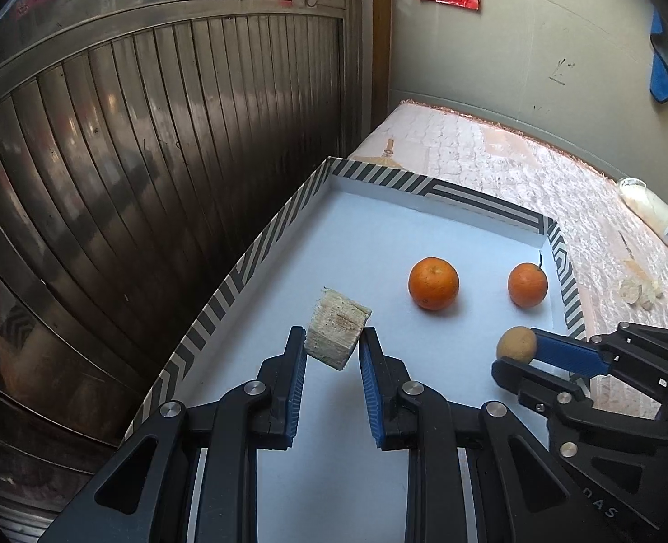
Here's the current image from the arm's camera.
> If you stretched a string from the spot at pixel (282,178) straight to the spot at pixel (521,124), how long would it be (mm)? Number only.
666
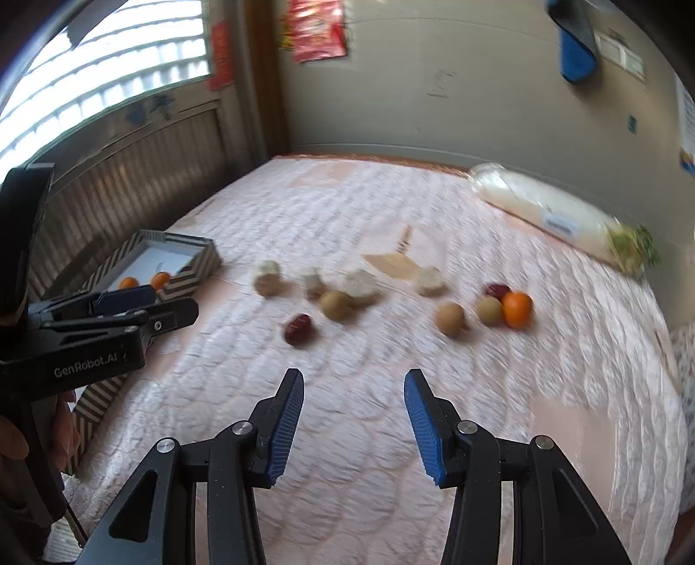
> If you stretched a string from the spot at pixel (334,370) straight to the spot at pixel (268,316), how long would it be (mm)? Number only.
85
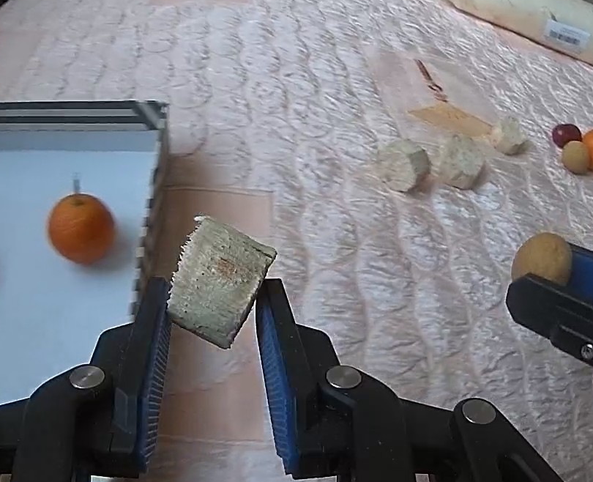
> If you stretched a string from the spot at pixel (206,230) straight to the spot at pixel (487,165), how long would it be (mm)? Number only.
244
